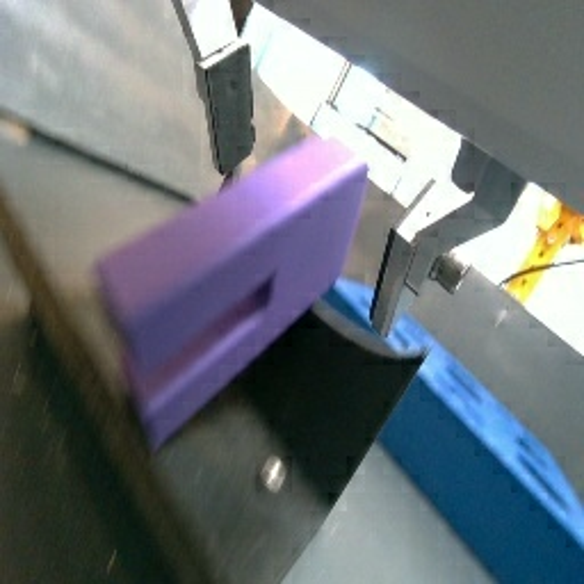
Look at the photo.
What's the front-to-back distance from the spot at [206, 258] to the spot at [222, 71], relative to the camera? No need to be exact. 5 cm.
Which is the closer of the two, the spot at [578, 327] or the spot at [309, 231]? The closer one is the spot at [309, 231].
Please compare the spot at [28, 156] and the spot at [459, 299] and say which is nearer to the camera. The spot at [28, 156].
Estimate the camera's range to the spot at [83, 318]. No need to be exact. The depth is 14 cm.
